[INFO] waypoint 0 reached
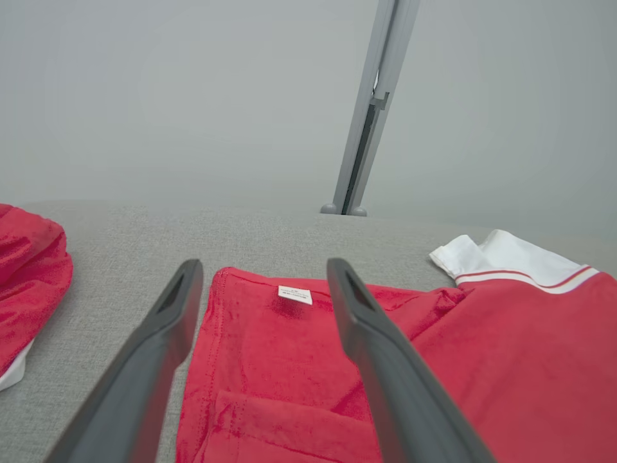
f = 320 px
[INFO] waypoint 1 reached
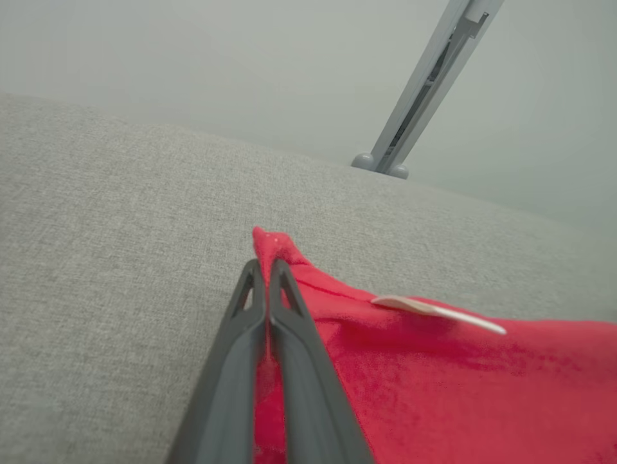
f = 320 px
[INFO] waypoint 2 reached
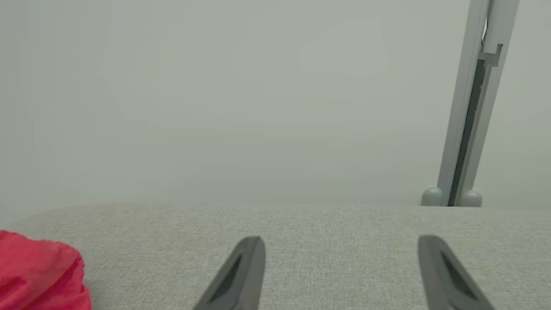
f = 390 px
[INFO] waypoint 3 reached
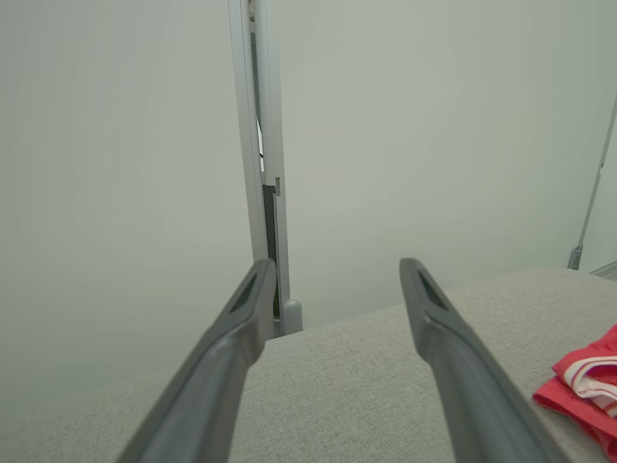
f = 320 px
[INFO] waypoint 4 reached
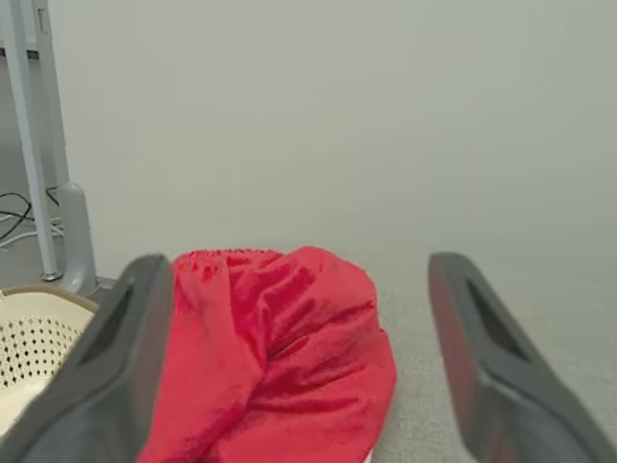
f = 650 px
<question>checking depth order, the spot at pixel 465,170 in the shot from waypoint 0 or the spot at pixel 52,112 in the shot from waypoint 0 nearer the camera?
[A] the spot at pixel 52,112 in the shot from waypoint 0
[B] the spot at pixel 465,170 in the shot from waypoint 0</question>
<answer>A</answer>
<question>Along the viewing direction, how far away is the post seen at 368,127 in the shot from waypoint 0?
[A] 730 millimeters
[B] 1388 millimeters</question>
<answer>A</answer>
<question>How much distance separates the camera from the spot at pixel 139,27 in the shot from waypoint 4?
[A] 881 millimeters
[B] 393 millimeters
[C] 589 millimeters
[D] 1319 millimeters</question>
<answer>A</answer>
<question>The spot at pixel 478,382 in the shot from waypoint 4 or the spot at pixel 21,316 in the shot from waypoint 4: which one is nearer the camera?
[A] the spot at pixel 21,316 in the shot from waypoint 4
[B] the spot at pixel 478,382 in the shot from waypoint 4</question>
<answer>B</answer>
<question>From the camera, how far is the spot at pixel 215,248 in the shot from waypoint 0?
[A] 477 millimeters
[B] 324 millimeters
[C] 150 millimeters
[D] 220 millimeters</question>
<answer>B</answer>
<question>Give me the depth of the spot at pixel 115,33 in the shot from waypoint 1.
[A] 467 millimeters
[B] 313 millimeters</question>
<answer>A</answer>
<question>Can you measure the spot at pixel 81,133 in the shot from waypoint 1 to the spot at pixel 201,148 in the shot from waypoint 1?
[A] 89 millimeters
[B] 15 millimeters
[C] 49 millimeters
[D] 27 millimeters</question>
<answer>A</answer>
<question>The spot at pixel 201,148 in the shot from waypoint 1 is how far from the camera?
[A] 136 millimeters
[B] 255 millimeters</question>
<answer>B</answer>
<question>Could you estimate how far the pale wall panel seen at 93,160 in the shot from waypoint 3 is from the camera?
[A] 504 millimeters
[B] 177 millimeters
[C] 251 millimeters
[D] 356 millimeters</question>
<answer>A</answer>
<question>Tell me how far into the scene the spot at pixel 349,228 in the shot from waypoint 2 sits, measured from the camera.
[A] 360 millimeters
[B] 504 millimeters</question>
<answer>A</answer>
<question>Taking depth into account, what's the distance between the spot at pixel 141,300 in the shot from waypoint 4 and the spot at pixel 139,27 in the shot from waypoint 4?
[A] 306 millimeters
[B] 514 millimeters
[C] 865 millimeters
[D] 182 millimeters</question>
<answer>C</answer>
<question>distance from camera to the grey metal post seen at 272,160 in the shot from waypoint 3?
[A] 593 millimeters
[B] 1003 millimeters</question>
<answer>A</answer>
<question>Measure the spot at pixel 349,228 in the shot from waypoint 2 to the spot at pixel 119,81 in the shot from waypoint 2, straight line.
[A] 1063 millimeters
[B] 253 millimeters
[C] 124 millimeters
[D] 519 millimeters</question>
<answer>D</answer>
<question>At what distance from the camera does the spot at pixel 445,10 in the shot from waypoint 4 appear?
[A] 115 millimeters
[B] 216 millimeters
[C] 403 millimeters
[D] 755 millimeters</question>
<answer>D</answer>
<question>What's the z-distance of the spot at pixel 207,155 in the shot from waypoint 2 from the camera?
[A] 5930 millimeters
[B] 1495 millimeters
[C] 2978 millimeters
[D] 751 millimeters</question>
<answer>D</answer>
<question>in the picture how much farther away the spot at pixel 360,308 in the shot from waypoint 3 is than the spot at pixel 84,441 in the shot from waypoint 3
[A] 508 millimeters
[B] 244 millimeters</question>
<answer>A</answer>
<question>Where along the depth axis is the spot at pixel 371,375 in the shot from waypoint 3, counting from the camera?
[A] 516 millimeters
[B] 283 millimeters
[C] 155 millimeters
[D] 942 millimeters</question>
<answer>B</answer>
